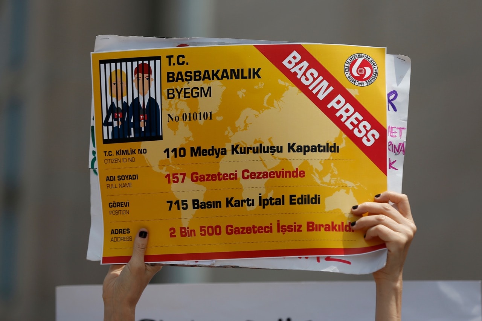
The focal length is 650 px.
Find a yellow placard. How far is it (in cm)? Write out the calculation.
Pixel: (238, 149)
Endpoints: (99, 159), (385, 137)
Span in the image = √((385 - 99)² + (159 - 137)²) = 287 px
True span ≈ 41.5 cm
Depth = focal length · true span / span in the image = 650 · 41.5 / 287 = 94.0 cm
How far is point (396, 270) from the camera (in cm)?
96.2
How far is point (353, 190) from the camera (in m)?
0.942
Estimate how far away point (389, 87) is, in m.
0.962
